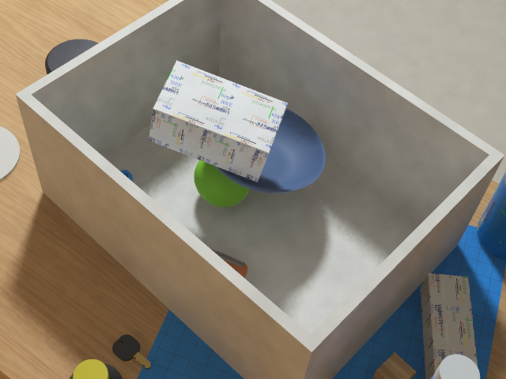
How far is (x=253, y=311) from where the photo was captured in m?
0.67

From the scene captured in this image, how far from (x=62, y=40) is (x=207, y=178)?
1.163 ft

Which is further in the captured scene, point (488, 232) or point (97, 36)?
point (97, 36)

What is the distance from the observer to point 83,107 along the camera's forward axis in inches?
33.73

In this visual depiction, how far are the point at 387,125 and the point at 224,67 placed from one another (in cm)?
26.8

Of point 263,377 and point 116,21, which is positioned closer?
point 263,377

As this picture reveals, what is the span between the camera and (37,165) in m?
0.87

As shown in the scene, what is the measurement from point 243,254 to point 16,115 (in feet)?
1.17

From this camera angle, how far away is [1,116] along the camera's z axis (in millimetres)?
980

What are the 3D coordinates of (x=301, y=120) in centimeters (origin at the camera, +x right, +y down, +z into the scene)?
(5.8, -8.2, 90.3)

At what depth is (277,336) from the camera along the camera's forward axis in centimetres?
66.2

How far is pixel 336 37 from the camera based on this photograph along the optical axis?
88.71 inches

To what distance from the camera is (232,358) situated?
0.78 m

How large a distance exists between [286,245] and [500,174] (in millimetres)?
1258

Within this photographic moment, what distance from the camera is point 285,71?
0.93 m

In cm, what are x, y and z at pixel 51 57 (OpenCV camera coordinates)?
(-26.4, -17.4, 99.9)

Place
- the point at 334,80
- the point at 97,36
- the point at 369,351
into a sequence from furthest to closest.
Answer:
the point at 97,36, the point at 334,80, the point at 369,351

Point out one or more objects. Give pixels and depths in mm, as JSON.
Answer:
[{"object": "box", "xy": [216, 121], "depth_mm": 764}]
